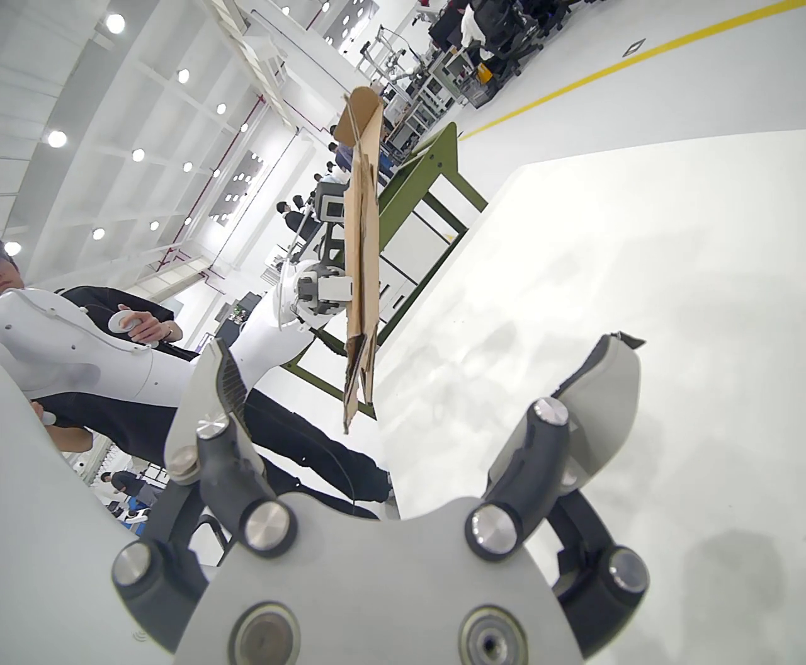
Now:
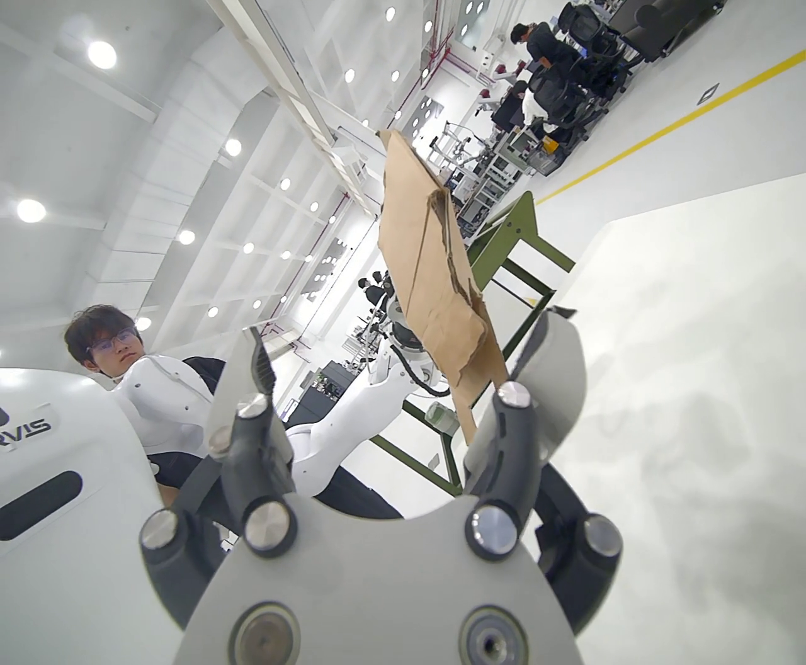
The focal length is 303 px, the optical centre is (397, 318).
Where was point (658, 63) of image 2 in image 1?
[597, 5]
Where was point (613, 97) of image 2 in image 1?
[549, 33]
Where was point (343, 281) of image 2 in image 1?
[260, 203]
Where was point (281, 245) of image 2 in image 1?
[180, 154]
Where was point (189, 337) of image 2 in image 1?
[71, 265]
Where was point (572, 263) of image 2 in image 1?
[485, 203]
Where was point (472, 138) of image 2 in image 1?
[407, 51]
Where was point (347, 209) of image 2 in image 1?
[263, 116]
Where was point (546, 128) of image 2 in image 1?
[483, 55]
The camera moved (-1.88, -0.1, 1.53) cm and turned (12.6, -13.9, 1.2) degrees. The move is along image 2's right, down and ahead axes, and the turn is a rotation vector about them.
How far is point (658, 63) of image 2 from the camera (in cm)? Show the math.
Match in image 1: (597, 5)
Lens distortion: too large to triangulate
Estimated depth: about 264.4 cm
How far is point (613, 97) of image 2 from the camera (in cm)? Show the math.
Match in image 1: (549, 33)
Lens distortion: too large to triangulate
Estimated depth: about 341.8 cm
